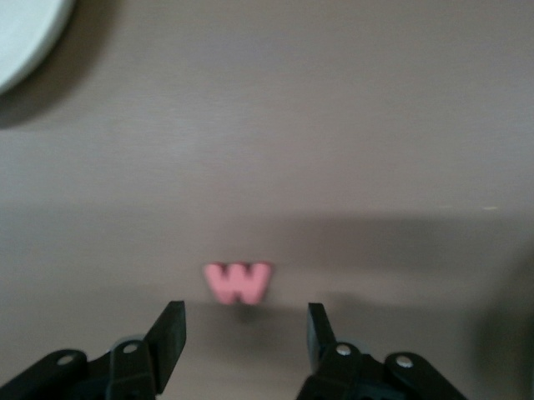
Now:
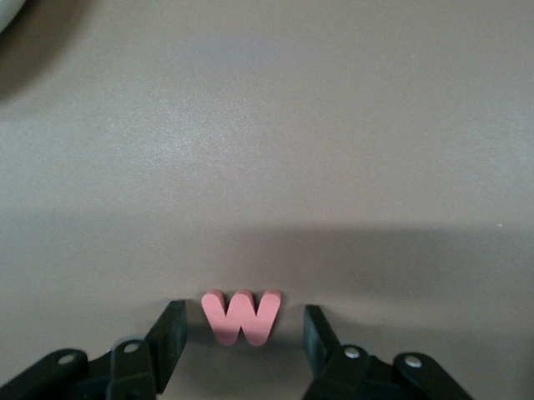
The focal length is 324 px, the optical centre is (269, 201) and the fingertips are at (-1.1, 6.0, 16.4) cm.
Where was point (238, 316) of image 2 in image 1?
[234, 281]
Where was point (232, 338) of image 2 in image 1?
[230, 299]
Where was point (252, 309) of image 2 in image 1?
[247, 276]
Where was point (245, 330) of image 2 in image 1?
[240, 292]
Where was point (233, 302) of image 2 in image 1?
[230, 270]
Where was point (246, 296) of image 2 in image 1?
[242, 266]
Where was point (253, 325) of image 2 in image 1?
[247, 288]
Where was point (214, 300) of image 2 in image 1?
[214, 268]
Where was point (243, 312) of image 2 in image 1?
[238, 279]
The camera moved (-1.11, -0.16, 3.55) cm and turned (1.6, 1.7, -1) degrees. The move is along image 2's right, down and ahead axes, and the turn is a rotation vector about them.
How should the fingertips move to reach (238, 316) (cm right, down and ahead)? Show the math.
Same point in image 1: (234, 281)
Lens distortion: small
With the camera's turn undone = (234, 281) rotated by (-1.6, -1.7, 1) degrees = (222, 290)
Shift in y = 290 − 316 = -26 px
Pixels from centre = 290 − 201 = 89 px
Depth = (focal length × move down − pixels from centre × move ahead) / shift = (324 × (-0.16) − 89 × 3.55) / (-26) = (-51.84 − 315.95) / (-26) = -367.79 / (-26) = 14.1 cm
Right of the camera = (x − centre x) × depth / focal length = (238 − 269) × 14.1 / 324 = -1.3 cm
Down from the camera = (y − centre y) × depth / focal length = (316 − 201) × 14.1 / 324 = 5.0 cm
Offset = (right, down, depth) − fingertips = (-1.3, 5.0, 14.1) − (-1.1, 6.0, 16.4) = (-0.2, -1.0, -2.3) cm
Is that point where the fingertips would close? maybe
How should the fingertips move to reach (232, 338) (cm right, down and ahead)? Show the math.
Same point in image 1: (230, 299)
Lens distortion: small
With the camera's turn undone = (230, 299) rotated by (-1.6, -1.7, 1) degrees = (218, 309)
Shift in y = 309 − 338 = -29 px
Pixels from centre = 309 − 201 = 108 px
Depth = (focal length × move down − pixels from centre × move ahead) / shift = (324 × (-0.16) − 108 × 3.55) / (-29) = (-51.84 − 383.4) / (-29) = -435.24 / (-29) = 15.0 cm
Right of the camera = (x − centre x) × depth / focal length = (232 − 269) × 15.0 / 324 = -1.7 cm
Down from the camera = (y − centre y) × depth / focal length = (338 − 201) × 15.0 / 324 = 6.3 cm
Offset = (right, down, depth) − fingertips = (-1.7, 6.3, 15.0) − (-1.1, 6.0, 16.4) = (-0.6, 0.3, -1.4) cm
Is that point where the fingertips would close? yes
